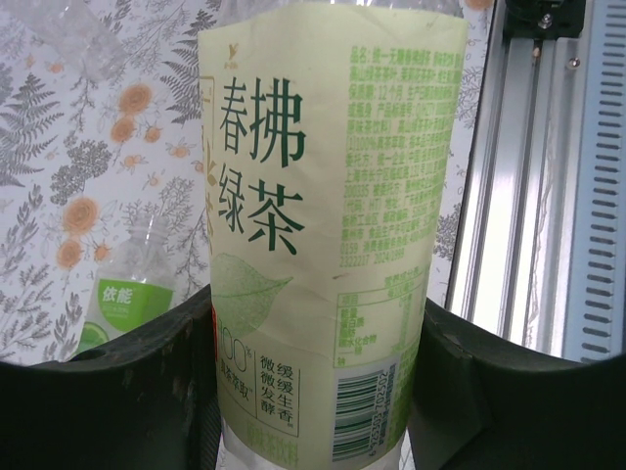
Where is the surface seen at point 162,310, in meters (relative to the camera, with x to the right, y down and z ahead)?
(-0.128, 0.066, 0.335)

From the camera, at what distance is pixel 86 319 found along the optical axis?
314mm

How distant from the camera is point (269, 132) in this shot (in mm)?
65

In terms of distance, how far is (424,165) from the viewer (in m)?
0.07

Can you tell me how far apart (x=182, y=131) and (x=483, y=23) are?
1.111ft

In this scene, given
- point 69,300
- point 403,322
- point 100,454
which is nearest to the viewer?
point 100,454

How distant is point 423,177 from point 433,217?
0.01 metres

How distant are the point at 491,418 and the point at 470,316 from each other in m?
0.28

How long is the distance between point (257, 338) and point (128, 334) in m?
0.03

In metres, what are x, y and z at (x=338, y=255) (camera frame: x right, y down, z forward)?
(0.005, 0.004, 0.070)

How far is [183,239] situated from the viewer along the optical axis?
38.0cm

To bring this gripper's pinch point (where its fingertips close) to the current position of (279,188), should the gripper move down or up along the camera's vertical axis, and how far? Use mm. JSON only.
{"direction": "up", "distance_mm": 27}

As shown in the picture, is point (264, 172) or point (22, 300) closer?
point (264, 172)

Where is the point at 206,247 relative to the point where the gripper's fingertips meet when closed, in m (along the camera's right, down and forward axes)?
(-0.101, -0.008, 0.225)

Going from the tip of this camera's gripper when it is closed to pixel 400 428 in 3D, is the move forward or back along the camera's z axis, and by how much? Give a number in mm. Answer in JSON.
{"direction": "back", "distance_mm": 52}

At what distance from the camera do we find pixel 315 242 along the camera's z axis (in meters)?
0.07

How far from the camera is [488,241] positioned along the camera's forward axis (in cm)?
33.3

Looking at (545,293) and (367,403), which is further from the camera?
(545,293)

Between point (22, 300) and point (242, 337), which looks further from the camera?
point (22, 300)

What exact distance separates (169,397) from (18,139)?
0.51 m

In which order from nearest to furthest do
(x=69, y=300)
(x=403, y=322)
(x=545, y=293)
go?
(x=403, y=322)
(x=545, y=293)
(x=69, y=300)

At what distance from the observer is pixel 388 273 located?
7.5 centimetres

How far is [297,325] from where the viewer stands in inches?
2.99

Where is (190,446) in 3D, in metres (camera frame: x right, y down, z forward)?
(-0.030, 0.052, 0.095)

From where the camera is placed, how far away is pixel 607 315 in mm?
302

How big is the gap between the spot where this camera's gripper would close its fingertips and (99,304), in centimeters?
24.2
